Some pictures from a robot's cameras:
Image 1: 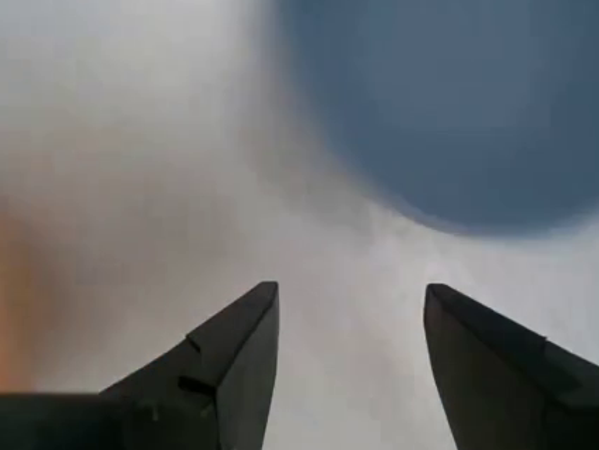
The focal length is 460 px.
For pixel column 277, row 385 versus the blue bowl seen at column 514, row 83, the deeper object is pixel column 277, row 385.
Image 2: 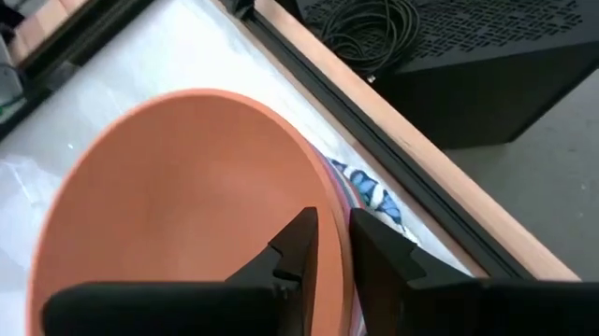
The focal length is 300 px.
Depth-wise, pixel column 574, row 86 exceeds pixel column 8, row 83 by 212 millimetres.
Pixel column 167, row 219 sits 169 millimetres from the camera.
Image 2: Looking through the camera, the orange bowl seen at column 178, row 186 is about 166 millimetres away.
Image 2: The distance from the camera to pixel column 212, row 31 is 390 millimetres.
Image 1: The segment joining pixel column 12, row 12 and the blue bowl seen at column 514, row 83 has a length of 196 millimetres.
